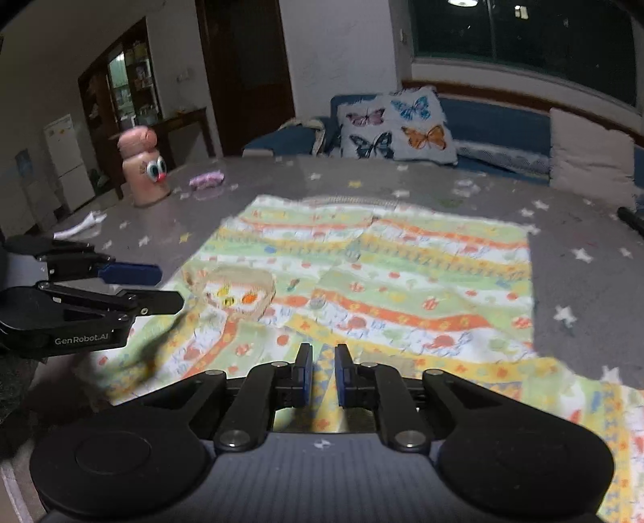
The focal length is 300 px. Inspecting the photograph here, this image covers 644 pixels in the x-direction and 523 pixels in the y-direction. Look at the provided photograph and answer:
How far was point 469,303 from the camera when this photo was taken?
7.94 inches

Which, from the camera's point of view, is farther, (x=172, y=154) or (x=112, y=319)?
(x=172, y=154)

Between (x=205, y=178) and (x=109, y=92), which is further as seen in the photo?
(x=109, y=92)

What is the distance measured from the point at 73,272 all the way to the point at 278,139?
1458 millimetres

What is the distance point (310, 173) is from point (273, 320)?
13.42 inches

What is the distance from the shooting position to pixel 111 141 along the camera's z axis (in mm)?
2113

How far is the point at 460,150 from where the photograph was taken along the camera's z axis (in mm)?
1459

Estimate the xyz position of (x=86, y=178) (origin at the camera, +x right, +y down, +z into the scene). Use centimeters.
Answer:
(-343.3, -145.5, 315.1)

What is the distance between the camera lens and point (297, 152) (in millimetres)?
1498

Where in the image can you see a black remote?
(632, 219)

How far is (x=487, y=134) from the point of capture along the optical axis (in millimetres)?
1369

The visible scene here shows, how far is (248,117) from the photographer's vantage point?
7.772 feet

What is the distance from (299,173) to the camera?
495 millimetres

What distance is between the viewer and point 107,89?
2869 mm

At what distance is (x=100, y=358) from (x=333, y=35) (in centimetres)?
216.9

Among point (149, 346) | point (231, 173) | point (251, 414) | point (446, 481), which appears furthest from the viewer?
point (231, 173)

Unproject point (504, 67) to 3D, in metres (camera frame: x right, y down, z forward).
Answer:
(1.359, -1.579, 1.497)

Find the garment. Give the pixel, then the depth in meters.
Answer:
(382, 281), 0.245 meters

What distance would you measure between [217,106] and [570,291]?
284.0 centimetres
